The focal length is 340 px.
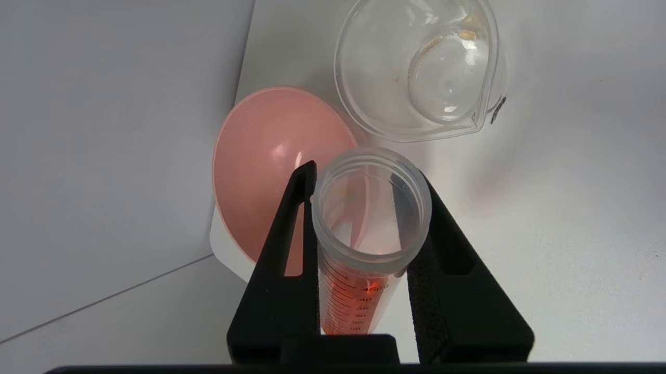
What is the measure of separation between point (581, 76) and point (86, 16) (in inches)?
12.98

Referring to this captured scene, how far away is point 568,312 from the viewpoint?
240 mm

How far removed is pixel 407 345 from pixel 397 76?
0.799ft

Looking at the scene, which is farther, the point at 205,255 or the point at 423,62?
the point at 205,255

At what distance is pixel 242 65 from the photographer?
1.167 ft

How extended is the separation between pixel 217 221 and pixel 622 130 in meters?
0.394

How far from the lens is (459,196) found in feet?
0.873

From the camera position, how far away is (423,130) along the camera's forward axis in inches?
10.66

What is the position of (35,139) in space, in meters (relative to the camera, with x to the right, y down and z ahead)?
(-0.205, -0.031, 0.232)

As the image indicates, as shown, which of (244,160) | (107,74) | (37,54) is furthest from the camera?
(244,160)

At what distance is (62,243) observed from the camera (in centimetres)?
27.7

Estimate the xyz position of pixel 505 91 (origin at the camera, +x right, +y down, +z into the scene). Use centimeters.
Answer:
(12.5, -6.6, 23.6)

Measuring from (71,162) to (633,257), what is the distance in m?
0.404

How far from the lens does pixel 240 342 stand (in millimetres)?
65

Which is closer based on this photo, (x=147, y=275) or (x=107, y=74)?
(x=107, y=74)

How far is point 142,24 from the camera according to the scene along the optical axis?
25.7 cm

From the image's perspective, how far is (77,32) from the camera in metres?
0.225
